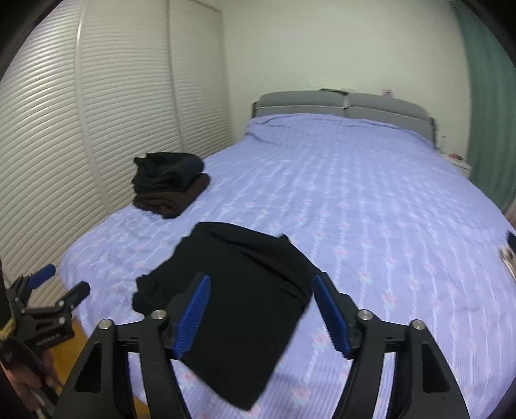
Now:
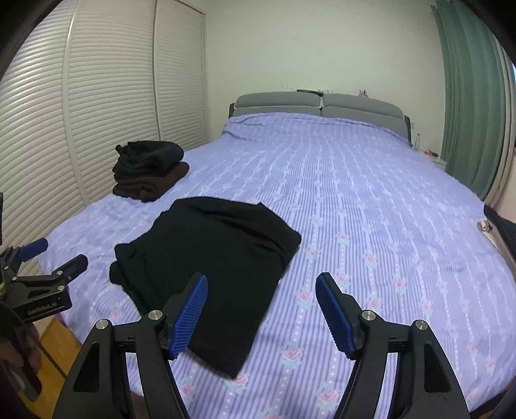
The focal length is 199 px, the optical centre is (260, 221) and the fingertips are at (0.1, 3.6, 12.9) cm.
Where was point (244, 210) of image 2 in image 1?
[267, 245]
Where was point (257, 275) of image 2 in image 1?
[276, 319]
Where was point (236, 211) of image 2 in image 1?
[259, 244]
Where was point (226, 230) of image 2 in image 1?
[248, 265]
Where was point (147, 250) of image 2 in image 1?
[169, 281]
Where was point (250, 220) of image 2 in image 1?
[272, 257]
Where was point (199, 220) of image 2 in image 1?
[221, 251]
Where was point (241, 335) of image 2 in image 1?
[257, 375]
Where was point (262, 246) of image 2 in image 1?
[283, 290]
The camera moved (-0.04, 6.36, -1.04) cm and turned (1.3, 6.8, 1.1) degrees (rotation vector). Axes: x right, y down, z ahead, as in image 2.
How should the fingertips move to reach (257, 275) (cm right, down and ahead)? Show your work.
Same point in image 1: (276, 319)
Lens distortion: too large to triangulate
Estimated depth ≈ 24.6 cm
Right of the camera = (x - centre x) · depth / focal length = (257 - 260) · 24.6 / 199 = -0.4 cm
Down from the camera = (y - centre y) · depth / focal length = (275 - 221) · 24.6 / 199 = 6.7 cm
Offset = (right, down, depth) - fingertips = (-0.4, 6.7, 24.6) - (0.1, 3.6, 12.9) = (-0.5, 3.1, 11.7) cm
Would the fingertips close on that exact spot? no
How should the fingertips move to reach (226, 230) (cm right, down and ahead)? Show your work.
Same point in image 1: (248, 265)
Lens distortion: small
With the camera's turn undone = (248, 265) rotated by (-1.3, -6.8, -1.1) degrees = (225, 271)
Disparity in y = 271 - 230 = 41 px
Pixels from centre = 271 - 221 = 50 px
Depth = (focal length · move down - pixels from centre · move ahead) / disparity = (199 · 6.36 - 50 · (-1.04)) / 41 = (1265.64 - (-52)) / 41 = 1317.64 / 41 = 32.1 cm
Right of the camera = (x - centre x) · depth / focal length = (226 - 260) · 32.1 / 199 = -5.5 cm
Down from the camera = (y - centre y) · depth / focal length = (230 - 221) · 32.1 / 199 = 1.5 cm
Offset = (right, down, depth) - fingertips = (-5.5, 1.5, 32.1) - (0.1, 3.6, 12.9) = (-5.6, -2.1, 19.2) cm
Would the fingertips close on that exact spot? no
